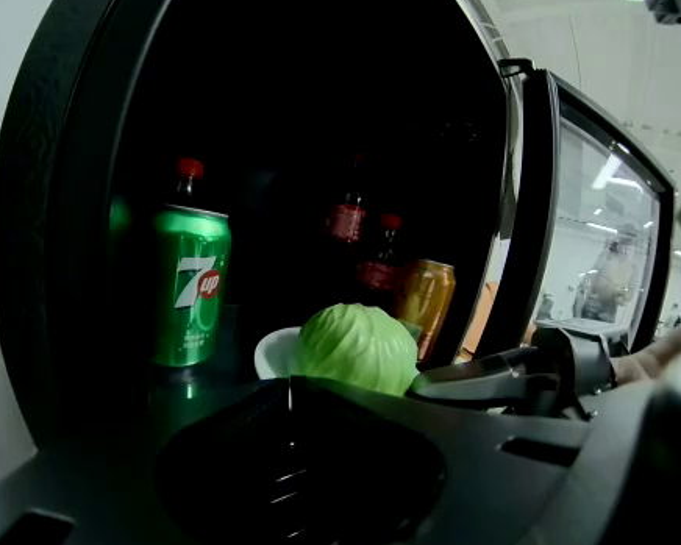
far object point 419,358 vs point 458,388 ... Point 419,358
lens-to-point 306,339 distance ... 16.1cm
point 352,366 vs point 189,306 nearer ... Point 189,306
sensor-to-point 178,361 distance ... 13.5cm
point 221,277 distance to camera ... 15.0cm
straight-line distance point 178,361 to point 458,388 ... 19.9cm
